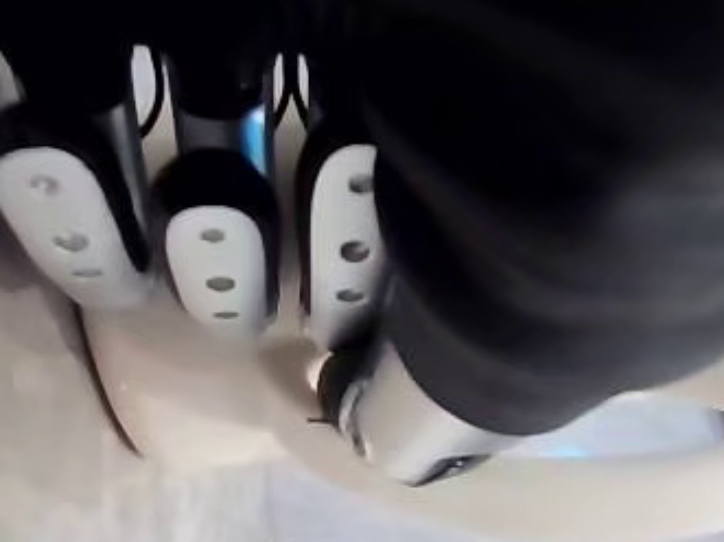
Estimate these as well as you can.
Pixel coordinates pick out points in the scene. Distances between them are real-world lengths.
- distance between the spot at pixel [60, 418] and the spot at pixel [327, 151]: 0.082 metres
- direct distance the spot at pixel [331, 160]–the spot at pixel [442, 361]: 0.028 metres
- the spot at pixel [442, 361] distance to camera: 0.082 metres
- spatial distance the spot at pixel [589, 165] to the spot at pixel [351, 18]: 0.027 metres
- the spot at pixel [60, 418] depth estimate: 0.125 metres
- measured depth of the spot at pixel [331, 160]: 0.083 metres
